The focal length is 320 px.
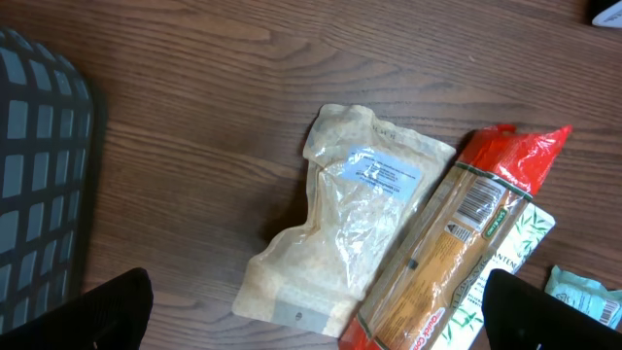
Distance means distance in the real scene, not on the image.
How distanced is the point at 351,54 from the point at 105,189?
0.279 meters

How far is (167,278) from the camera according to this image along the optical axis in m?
0.328

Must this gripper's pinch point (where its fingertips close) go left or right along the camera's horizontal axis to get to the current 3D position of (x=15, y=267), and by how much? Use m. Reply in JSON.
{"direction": "left", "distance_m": 0.198}

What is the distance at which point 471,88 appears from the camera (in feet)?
1.036

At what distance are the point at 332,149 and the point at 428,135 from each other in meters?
0.108

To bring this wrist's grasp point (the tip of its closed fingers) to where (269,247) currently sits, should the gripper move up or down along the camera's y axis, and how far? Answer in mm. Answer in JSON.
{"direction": "down", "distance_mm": 28}

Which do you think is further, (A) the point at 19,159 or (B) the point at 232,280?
(B) the point at 232,280

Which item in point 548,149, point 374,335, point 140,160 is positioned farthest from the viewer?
point 140,160

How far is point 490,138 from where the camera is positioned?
288 millimetres

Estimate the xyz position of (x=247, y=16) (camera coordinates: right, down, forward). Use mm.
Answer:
(-62, -154, 301)

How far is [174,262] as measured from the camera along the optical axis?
1.071 feet

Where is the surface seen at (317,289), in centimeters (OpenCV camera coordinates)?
(0.5, 10.7, 29.8)

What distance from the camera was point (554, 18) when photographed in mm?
310

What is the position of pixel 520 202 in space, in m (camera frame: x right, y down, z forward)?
(0.178, 0.023, 0.267)

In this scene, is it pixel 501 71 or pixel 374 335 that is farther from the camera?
pixel 501 71

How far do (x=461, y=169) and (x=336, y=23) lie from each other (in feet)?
0.600

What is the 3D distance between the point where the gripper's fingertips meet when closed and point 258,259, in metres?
0.190

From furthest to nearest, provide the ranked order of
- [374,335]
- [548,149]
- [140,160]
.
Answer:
[140,160] → [374,335] → [548,149]

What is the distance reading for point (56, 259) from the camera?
25.5 cm

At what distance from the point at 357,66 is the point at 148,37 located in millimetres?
203

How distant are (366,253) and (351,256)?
0.016 m

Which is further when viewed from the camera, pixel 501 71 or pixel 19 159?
pixel 501 71

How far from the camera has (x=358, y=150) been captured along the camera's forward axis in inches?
10.97

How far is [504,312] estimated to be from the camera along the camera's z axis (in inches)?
3.06

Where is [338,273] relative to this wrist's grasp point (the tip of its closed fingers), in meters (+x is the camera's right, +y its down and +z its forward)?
(0.026, 0.058, 0.201)

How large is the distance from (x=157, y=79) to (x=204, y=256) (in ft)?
0.599

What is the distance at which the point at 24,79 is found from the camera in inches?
7.50
